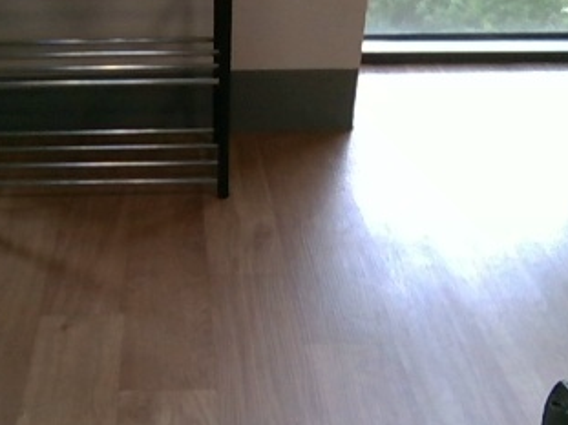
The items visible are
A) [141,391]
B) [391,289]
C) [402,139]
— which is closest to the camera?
[141,391]

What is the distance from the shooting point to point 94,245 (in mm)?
1013

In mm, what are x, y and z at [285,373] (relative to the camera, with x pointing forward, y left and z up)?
(827, -1, -182)

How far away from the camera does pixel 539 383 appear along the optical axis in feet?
2.765

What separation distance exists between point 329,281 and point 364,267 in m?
0.063

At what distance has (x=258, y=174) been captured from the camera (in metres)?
1.232

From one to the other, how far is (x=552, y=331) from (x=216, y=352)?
16.08 inches

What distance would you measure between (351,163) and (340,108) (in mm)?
108

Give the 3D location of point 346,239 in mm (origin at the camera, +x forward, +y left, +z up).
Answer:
(1077, -87, -40)

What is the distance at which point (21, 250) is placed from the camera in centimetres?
98.8

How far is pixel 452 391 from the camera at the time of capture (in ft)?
2.701

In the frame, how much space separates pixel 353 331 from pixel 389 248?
0.655 ft

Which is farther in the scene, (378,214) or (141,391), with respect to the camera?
(378,214)

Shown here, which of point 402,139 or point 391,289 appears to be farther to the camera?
point 402,139

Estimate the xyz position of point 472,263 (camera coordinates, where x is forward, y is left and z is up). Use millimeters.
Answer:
(1045, -256, -71)

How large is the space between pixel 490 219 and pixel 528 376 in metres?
0.339

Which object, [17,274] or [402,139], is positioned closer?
[17,274]

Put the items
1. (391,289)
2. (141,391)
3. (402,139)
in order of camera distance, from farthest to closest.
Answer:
1. (402,139)
2. (391,289)
3. (141,391)

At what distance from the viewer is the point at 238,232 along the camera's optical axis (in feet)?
3.517

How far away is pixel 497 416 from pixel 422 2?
104.5 centimetres

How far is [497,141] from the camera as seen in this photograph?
1376 mm

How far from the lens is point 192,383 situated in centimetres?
80.0

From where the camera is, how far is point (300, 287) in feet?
3.171
